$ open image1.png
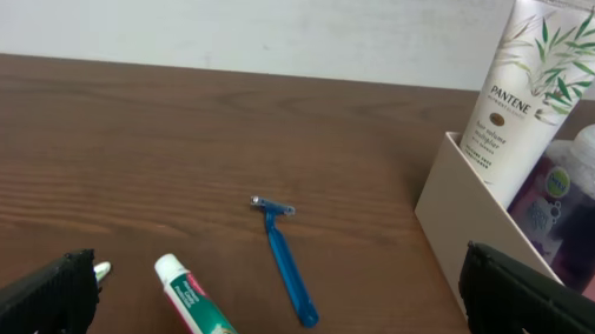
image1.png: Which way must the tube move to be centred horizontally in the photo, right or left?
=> left
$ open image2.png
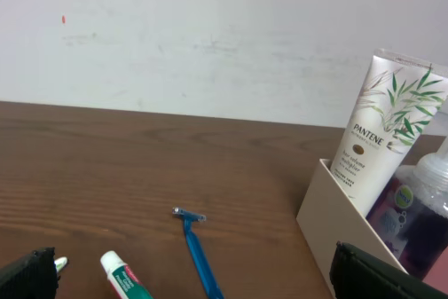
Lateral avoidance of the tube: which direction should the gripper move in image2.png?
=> left
